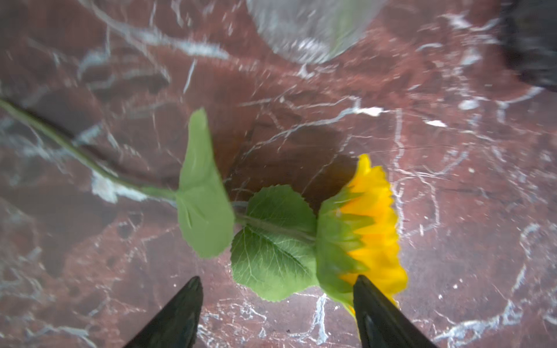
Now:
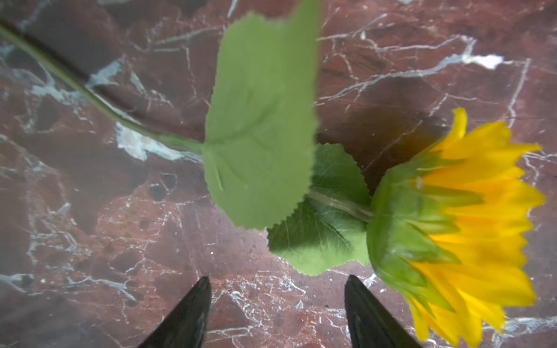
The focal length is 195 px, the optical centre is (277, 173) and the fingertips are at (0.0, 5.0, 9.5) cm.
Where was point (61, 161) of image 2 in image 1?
[38, 209]
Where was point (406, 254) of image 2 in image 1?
[335, 268]
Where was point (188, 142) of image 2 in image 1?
[164, 191]
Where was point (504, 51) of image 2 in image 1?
[381, 104]
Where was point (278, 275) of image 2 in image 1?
[239, 303]
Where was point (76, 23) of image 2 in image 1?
[67, 101]
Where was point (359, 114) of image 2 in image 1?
[288, 153]
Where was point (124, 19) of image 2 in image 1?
[105, 97]
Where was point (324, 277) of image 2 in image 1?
[281, 300]
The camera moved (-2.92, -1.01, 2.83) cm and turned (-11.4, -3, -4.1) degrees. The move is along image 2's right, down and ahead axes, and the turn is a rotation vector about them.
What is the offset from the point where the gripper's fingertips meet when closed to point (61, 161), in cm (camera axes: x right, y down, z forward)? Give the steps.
Match in image 1: (38, 209)
Lens distortion: small
Without the rotation = (38, 209) rotated by (11.4, 3, 4.1) degrees = (63, 153)
Shift in y = 153 - 161 = -8 px, too small to triangulate
Depth ≈ 12.5 cm
Right of the camera = (x - centre x) * depth / focal length = (61 - 277) * 12.5 / 195 = -13.8 cm
Down from the camera = (y - centre y) * depth / focal length = (161 - 173) * 12.5 / 195 = -0.8 cm
Offset = (right, down, depth) - fingertips = (-13.8, -0.8, 12.5) - (0.0, 5.0, 9.5) = (-13.8, -5.8, 3.0) cm
Would closing now pinch that exact spot? no
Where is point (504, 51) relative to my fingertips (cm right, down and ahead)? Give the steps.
Match in image 1: (381, 104)
Lens distortion: small
Without the rotation = (381, 104) rotated by (11.4, 3, 4.1) degrees = (412, 63)
Shift in x = 412 - 504 = -92 px
Pixels from centre = 412 - 277 = 135 px
Depth = (focal length * move right - pixels from centre * move ahead) / shift = (195 * (-2.92) - 135 * 2.83) / (-92) = (-569.4 - 382.05) / (-92) = -951.45 / (-92) = 10.3 cm
Right of the camera ≈ 12.0 cm
Down from the camera ≈ -6.1 cm
Offset = (right, down, depth) - fingertips = (12.0, -6.1, 10.3) - (0.0, 5.0, 9.5) = (12.0, -11.1, 0.8) cm
Would closing now pinch that exact spot? no
